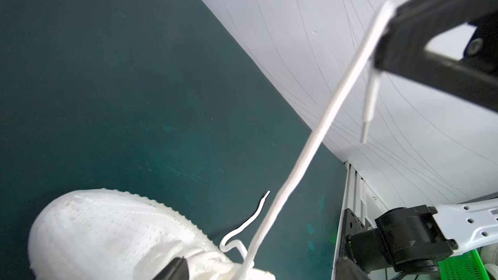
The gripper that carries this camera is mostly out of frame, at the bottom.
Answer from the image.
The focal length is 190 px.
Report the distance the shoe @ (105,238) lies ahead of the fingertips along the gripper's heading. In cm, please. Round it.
4 cm.
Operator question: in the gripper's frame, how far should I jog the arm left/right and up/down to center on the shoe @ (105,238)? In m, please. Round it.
The gripper should go 0.12 m to the left and 0.02 m down.
